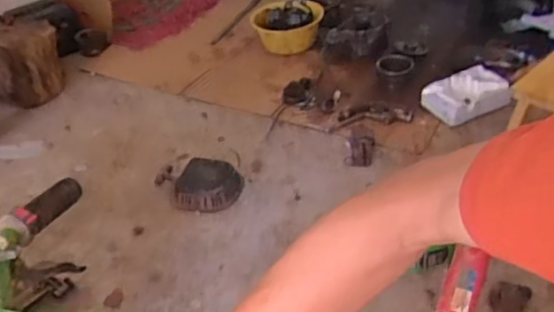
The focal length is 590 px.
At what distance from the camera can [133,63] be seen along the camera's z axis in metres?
1.88

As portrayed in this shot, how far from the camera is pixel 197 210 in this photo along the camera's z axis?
1365 millimetres

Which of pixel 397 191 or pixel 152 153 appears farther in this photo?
pixel 152 153

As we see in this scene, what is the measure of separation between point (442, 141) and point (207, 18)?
95.6 centimetres

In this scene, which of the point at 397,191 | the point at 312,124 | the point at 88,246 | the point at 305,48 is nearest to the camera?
the point at 397,191

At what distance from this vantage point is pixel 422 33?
1.77 meters

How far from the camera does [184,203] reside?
1375mm

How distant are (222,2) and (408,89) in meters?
0.83

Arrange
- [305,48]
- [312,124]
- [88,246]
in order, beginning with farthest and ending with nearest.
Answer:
[305,48] > [312,124] > [88,246]

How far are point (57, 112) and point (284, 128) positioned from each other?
2.269ft

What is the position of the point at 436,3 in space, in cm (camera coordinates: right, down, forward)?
(51.6, -49.0, 190.8)

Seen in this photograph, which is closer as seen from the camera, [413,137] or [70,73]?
[413,137]

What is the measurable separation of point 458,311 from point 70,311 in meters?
0.92

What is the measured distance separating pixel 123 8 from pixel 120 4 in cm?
2.1

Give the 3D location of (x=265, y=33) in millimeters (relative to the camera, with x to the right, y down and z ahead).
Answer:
(-34, -352, 1695)

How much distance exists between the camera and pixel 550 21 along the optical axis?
1.49m

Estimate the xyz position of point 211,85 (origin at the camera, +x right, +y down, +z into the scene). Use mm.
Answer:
(-197, -210, 1762)

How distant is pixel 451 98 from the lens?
58.29 inches

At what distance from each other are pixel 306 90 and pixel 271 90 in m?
0.11

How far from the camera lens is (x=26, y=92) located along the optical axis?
5.704 feet

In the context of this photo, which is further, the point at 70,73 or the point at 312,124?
the point at 70,73

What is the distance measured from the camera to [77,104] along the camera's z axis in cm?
175.0

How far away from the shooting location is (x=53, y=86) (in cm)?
181.5
